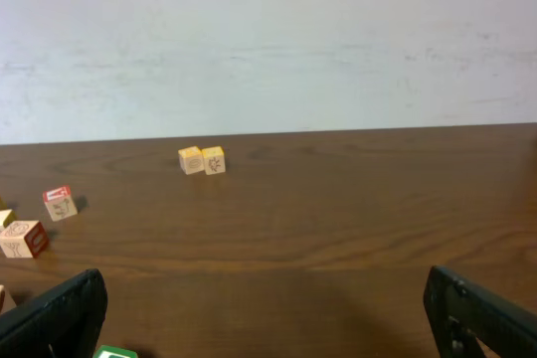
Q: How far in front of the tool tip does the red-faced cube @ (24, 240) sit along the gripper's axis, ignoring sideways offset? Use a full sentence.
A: Moving straight along its axis, the tool tip reaches the level of the red-faced cube @ (24, 240) after 0.206 meters.
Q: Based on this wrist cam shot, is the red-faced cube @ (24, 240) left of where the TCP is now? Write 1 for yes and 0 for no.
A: 1
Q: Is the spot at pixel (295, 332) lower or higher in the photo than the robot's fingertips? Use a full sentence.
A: The spot at pixel (295, 332) is lower in the photo.
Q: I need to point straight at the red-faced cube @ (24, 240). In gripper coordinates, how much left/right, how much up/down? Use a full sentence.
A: In gripper coordinates, pointing the fingers straight at the red-faced cube @ (24, 240) calls for a shift of 0.249 meters to the left and 0.129 meters down.
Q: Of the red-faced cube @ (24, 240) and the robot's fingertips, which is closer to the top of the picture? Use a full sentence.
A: The red-faced cube @ (24, 240) is nearer the top of the picture than the robot's fingertips.
